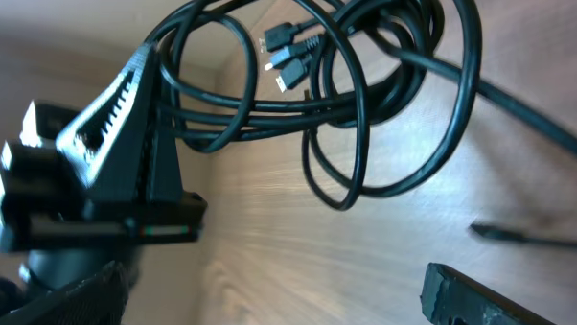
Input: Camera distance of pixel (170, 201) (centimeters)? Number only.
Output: 16.7
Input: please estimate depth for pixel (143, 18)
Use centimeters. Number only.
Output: 69.3
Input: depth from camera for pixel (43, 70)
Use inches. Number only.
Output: 30.1
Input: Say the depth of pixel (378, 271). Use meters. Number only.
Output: 0.323
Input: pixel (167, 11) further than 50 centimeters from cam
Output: Yes
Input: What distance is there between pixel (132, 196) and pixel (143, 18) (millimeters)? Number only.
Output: 688
